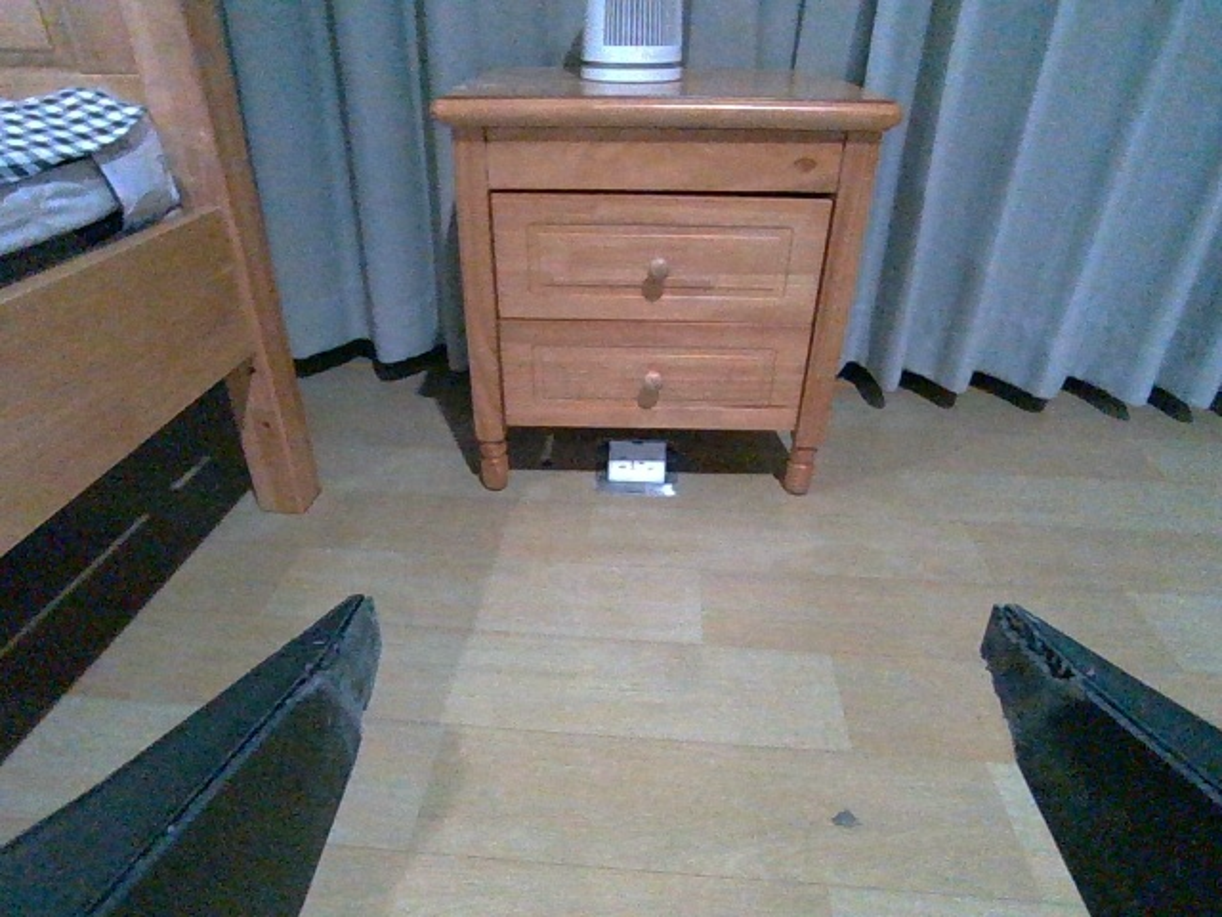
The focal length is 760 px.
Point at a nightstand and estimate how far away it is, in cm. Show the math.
Pixel: (659, 237)
Opposite edges: (463, 276), (855, 283)
Apparent size = √((855 − 463)² + (283 − 276)²) = 392 px
True size ≈ 44.1 cm
Distance = focal length × true size / apparent size = 760 × 44.1 / 392 = 85.5 cm
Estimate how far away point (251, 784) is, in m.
0.072
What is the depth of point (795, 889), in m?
0.584
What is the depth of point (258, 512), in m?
1.017
